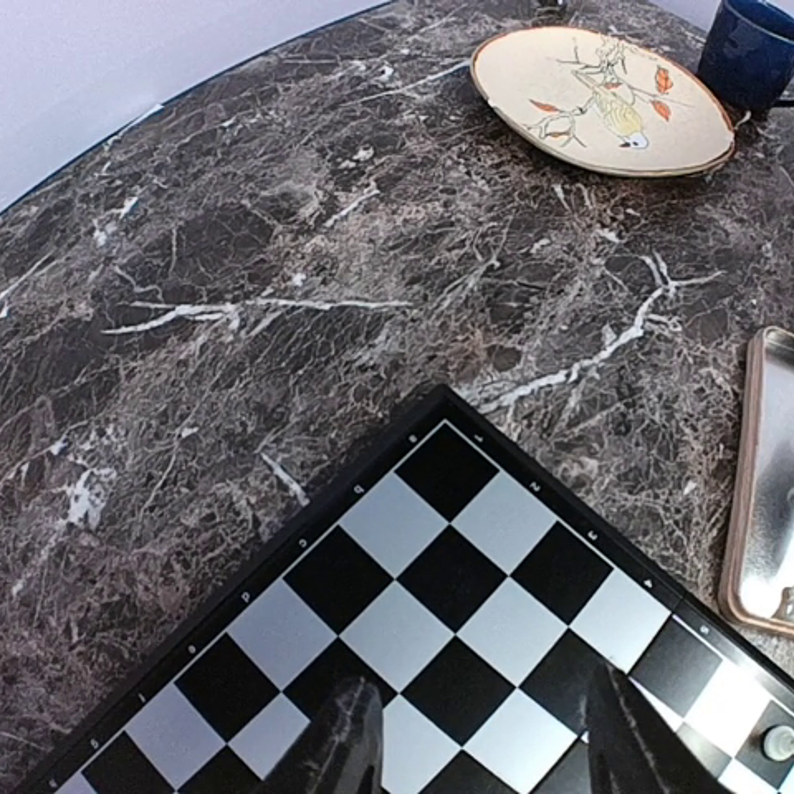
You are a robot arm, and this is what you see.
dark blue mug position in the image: (755, 53)
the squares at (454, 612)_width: 3.0 centimeters.
